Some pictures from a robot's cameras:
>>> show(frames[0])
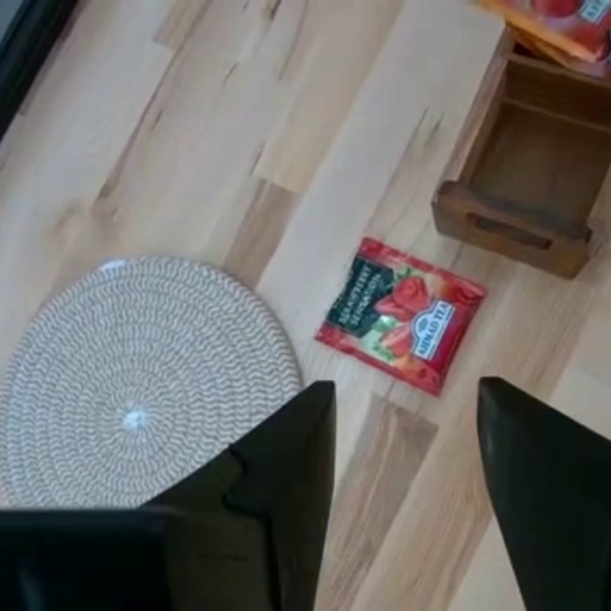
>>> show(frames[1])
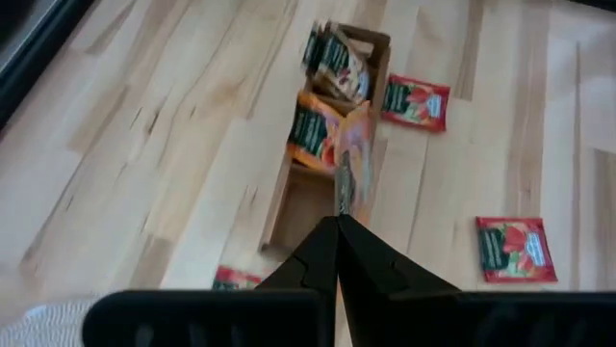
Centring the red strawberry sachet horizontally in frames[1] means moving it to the left.
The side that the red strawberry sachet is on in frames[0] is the right.
